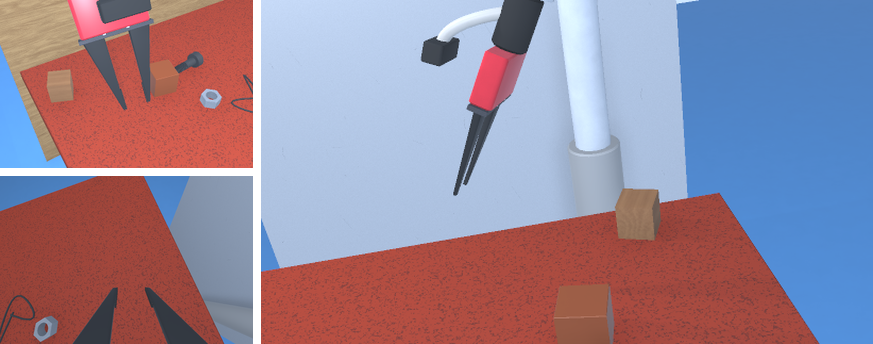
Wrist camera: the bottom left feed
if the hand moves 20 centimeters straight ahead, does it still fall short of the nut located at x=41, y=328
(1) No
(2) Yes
(1)

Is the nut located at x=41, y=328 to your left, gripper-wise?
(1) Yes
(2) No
(1)

